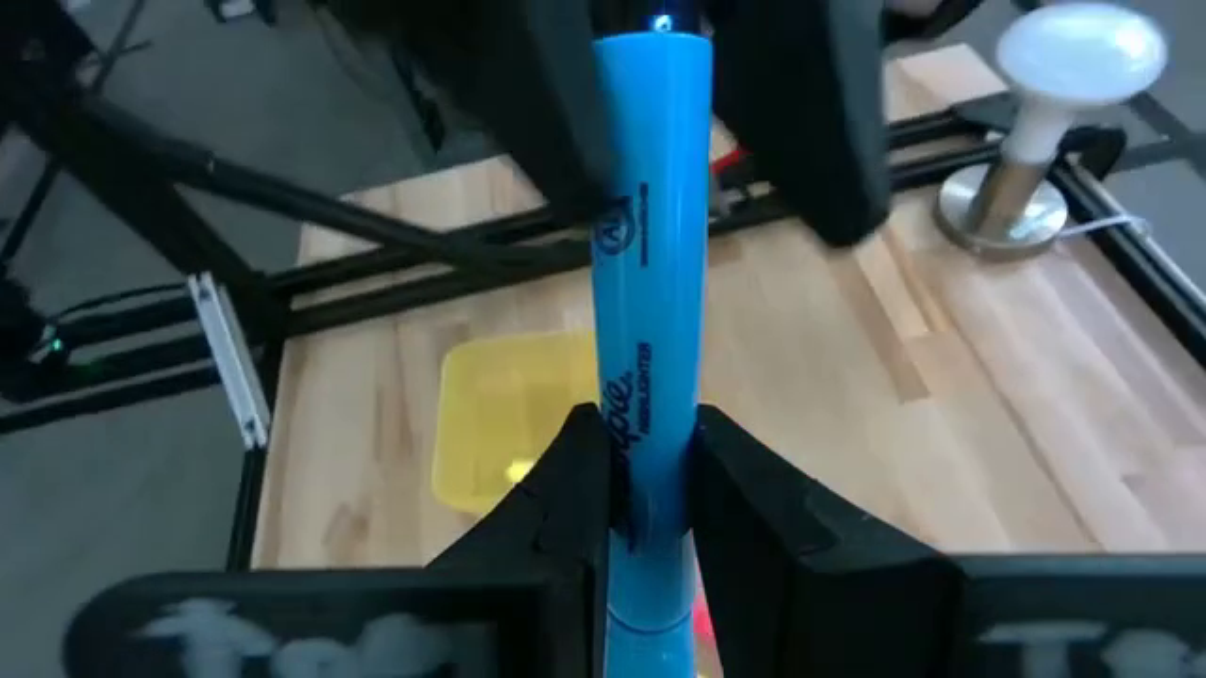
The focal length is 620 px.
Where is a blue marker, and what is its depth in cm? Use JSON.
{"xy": [654, 64], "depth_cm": 7.8}
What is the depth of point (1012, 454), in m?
0.42
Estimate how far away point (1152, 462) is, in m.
0.41
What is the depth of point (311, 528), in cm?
48.0
